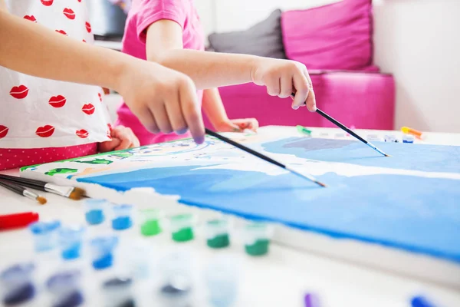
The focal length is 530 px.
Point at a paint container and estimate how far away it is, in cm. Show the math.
Pixel: (257, 239)
Opposite edges: (255, 255), (258, 222)
Size in the image = sqrt((258 - 255)**2 + (255 - 222)**2) = 33 px
Actual size ~ 2.8 cm
Depth = focal length * actual size / size in the image = 530 * 2.8 / 33 = 45.0 cm
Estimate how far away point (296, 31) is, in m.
1.937
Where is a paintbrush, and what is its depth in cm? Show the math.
Pixel: (262, 156)
Opposite edges: (205, 130), (325, 186)
Size in the image = sqrt((325 - 205)**2 + (186 - 130)**2) = 132 px
Actual size ~ 14.0 cm
Depth = focal length * actual size / size in the image = 530 * 14.0 / 132 = 56.2 cm
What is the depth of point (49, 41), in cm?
55.6
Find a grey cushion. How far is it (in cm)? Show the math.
Pixel: (253, 39)
Opposite edges: (210, 45), (280, 35)
Size in the image = sqrt((280 - 210)**2 + (45 - 35)**2) = 71 px
Actual size ~ 26.8 cm
Depth = focal length * actual size / size in the image = 530 * 26.8 / 71 = 200.1 cm
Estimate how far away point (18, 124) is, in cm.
77.9
